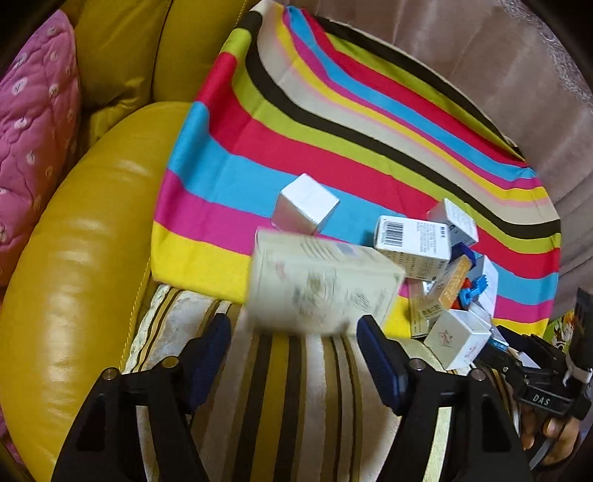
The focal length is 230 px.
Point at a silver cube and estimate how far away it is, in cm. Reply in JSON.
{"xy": [307, 204], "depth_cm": 16.8}
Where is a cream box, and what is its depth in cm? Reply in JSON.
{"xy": [318, 281], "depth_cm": 12.3}
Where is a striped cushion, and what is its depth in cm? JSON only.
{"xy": [296, 408], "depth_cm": 9.5}
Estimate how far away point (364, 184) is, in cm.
25.8
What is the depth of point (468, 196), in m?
0.347
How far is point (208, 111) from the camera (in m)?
0.168
